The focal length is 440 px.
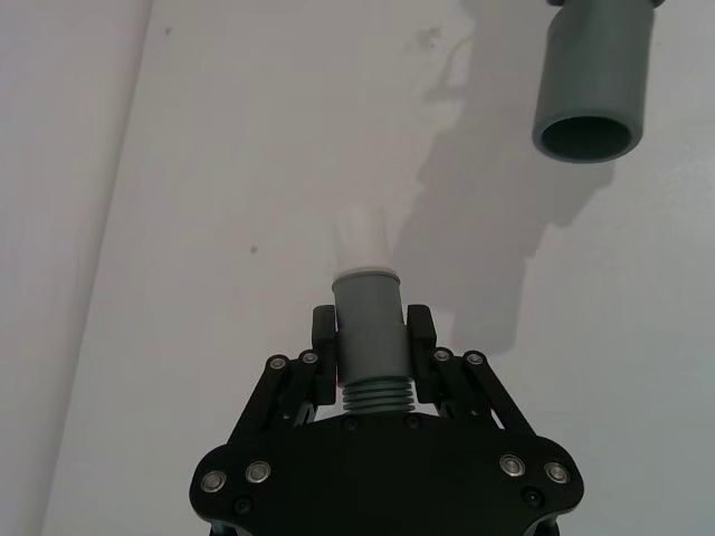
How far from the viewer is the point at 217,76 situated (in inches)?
15.46

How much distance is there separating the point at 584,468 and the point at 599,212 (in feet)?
0.427

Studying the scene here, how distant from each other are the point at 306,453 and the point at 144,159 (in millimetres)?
352

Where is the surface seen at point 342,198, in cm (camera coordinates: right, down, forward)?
(-0.9, -4.8, 29.6)

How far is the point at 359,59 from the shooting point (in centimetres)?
34.3

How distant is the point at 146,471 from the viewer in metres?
0.259

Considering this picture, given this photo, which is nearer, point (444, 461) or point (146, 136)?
point (444, 461)

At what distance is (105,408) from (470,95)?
318 mm

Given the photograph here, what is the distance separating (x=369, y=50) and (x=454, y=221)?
171mm

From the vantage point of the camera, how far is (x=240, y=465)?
9.8 centimetres

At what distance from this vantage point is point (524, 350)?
223 millimetres

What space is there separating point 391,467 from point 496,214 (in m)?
0.189

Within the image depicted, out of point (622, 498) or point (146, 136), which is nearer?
point (622, 498)

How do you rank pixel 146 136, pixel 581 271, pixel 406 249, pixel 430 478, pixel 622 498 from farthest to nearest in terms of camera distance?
pixel 146 136 > pixel 406 249 > pixel 581 271 > pixel 622 498 > pixel 430 478

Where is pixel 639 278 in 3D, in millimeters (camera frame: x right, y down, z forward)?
(142, 4, 218)

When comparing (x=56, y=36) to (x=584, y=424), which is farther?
(x=56, y=36)

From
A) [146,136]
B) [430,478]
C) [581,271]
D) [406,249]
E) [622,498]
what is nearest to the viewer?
[430,478]

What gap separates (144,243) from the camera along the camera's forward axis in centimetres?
33.5

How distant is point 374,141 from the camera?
12.06 inches

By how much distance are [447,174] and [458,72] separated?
0.084 metres

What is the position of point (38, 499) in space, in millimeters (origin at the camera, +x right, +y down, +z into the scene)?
(-200, 145, 274)

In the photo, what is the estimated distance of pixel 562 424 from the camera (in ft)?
0.675

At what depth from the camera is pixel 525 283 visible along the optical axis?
0.235m
